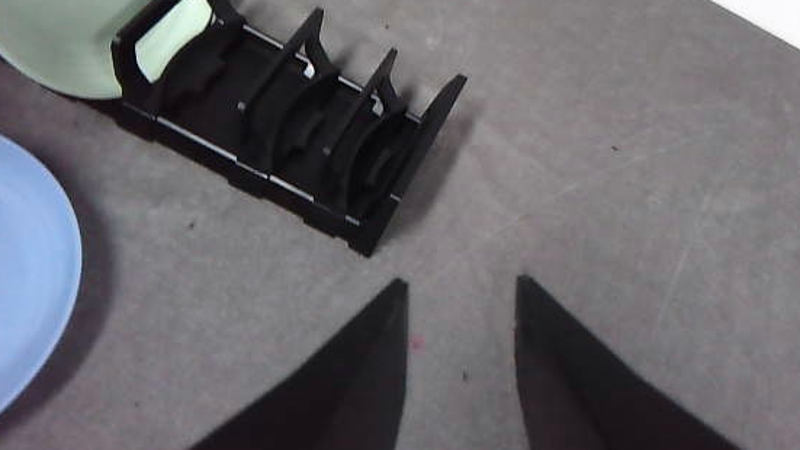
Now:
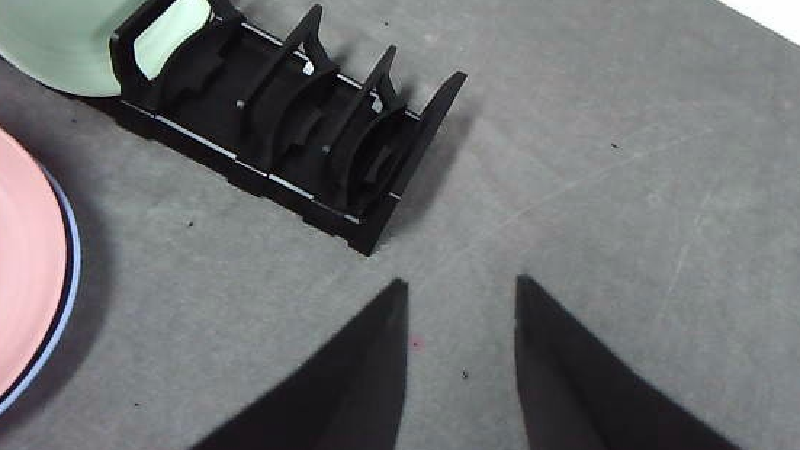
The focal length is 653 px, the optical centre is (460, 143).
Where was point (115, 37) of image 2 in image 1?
[117, 39]
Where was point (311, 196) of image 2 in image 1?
[312, 198]
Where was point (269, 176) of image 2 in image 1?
[270, 178]
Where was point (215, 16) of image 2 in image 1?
[216, 19]
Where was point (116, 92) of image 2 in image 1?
[118, 94]
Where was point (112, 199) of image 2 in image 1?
[113, 200]
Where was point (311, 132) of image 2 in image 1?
[312, 134]
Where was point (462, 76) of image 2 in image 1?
[463, 79]
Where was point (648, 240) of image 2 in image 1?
[648, 242]
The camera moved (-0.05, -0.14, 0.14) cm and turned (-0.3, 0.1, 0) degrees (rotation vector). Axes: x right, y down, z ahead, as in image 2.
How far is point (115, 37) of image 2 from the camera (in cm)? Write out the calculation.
Match in image 1: (117, 39)
Lens distortion: small
Corrected for the turn = (117, 39) rotated by (0.3, -0.1, 0) degrees = (115, 35)
Parallax in y = 35 - 37 = -2 px, too small to triangulate
Depth ≈ 37.7 cm
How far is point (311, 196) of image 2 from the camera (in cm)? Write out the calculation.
Match in image 1: (312, 198)
Lens distortion: small
Corrected for the turn = (312, 198) rotated by (0.3, -0.1, 0) degrees = (311, 195)
Parallax in y = 195 - 196 = -1 px, too small to triangulate
Depth ≈ 42.2 cm
